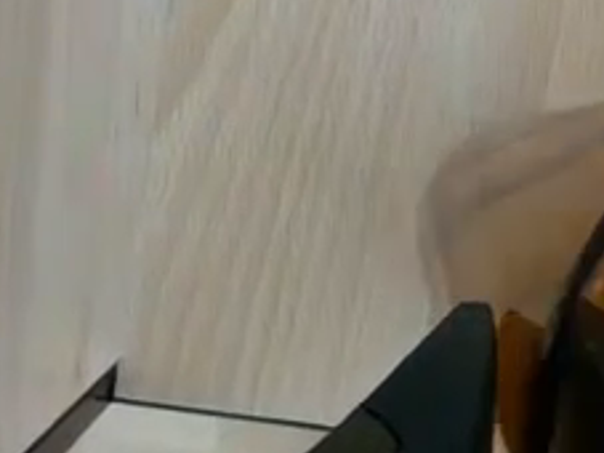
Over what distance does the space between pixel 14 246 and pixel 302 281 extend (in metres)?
0.10

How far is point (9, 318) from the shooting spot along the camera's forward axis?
0.963 feet

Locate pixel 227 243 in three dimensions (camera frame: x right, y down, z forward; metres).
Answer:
(-0.020, 0.005, 0.249)

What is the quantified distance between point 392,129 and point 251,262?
0.179 ft

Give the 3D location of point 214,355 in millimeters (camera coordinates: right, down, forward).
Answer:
(-24, 36, 253)

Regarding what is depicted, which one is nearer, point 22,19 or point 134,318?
point 134,318

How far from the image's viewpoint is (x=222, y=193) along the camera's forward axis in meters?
0.25

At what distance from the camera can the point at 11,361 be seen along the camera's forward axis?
0.29 m

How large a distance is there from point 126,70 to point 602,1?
15.0 centimetres

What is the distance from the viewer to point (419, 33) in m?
0.24

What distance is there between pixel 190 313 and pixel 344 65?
8.2 centimetres

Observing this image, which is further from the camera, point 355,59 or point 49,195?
point 49,195

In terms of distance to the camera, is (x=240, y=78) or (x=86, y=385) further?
(x=86, y=385)

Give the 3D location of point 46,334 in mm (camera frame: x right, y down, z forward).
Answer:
(-79, 34, 292)

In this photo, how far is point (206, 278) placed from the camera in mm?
251

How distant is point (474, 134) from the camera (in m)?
0.24

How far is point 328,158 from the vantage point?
0.800 ft

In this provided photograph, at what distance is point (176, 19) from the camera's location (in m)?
0.24

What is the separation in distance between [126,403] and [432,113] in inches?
4.74

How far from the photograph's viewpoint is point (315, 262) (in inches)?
9.74

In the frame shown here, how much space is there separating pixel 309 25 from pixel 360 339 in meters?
0.09
